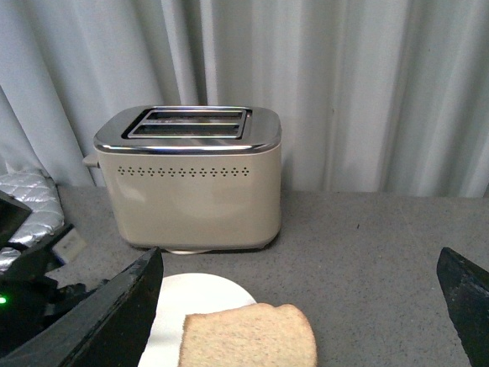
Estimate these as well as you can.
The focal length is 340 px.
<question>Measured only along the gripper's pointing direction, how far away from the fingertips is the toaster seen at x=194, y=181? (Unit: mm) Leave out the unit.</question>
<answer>303</answer>
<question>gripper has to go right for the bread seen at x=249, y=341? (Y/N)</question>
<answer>N.</answer>
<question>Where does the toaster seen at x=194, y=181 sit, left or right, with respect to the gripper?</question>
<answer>left</answer>
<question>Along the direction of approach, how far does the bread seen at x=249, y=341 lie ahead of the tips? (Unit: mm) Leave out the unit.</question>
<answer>147</answer>
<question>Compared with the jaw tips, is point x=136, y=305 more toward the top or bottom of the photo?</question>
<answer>Bottom.</answer>
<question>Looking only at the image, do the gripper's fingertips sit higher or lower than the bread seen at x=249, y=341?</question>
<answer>Higher.</answer>
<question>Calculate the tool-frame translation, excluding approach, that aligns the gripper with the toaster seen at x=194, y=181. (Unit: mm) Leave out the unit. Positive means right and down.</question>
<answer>-102, 150</answer>
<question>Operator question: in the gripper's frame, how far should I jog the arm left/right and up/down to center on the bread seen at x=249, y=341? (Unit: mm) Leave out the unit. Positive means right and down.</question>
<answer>-26, 257</answer>
